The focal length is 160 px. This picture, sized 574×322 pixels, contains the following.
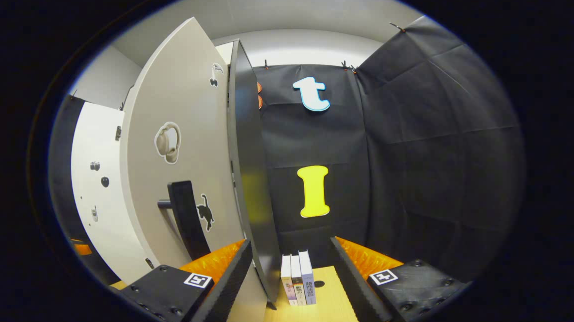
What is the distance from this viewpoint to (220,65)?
28.9cm

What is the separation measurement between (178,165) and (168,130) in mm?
46

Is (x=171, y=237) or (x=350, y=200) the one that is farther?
(x=350, y=200)

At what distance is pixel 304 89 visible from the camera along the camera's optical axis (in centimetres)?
83.2

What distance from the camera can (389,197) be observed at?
69.7 cm

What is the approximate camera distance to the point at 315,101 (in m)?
0.827

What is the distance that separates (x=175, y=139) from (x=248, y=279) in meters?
0.344

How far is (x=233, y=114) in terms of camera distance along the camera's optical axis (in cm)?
32.6

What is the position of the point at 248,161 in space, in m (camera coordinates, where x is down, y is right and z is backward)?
(0.002, -0.098, -0.398)

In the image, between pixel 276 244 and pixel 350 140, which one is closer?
pixel 276 244

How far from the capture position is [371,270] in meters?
0.066

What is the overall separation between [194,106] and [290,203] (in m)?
0.664

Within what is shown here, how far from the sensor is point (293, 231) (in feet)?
2.424

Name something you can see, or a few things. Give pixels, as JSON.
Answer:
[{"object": "wooden floor", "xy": [326, 315]}]

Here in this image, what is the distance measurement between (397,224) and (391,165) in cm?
35.7

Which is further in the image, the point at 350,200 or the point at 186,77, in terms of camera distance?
the point at 350,200

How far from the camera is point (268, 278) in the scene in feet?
1.088

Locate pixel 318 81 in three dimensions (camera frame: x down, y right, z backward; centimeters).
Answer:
(-56.1, 19.4, -87.0)
